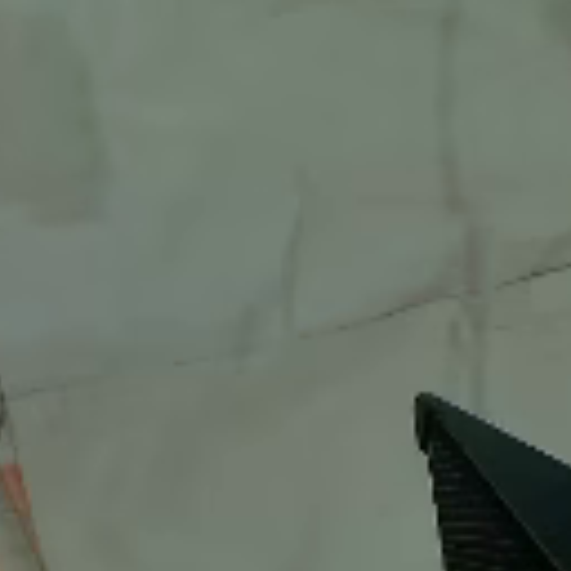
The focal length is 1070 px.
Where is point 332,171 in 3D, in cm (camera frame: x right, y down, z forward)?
(1.8, -4.5, 42.2)

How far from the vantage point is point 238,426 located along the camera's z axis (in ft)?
1.292

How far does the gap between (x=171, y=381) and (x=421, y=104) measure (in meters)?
0.152

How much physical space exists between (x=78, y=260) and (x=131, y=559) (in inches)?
4.29

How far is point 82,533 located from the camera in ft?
1.213

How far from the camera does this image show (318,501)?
395 millimetres

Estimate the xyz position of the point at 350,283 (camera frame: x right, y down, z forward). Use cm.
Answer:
(2.5, -0.1, 41.6)

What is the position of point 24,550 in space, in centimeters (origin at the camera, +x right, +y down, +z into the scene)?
(-8.9, 9.1, 36.3)

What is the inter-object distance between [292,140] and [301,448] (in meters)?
0.119

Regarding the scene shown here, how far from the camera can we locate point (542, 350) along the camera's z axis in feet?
1.406

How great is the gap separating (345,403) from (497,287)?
0.079 metres

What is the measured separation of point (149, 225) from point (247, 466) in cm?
9.6

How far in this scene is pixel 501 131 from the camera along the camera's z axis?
0.443 m

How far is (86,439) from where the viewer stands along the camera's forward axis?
0.377 metres

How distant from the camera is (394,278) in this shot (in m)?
0.421

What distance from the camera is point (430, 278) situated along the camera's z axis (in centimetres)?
42.4

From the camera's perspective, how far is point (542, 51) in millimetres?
455

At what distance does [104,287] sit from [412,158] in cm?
13.3
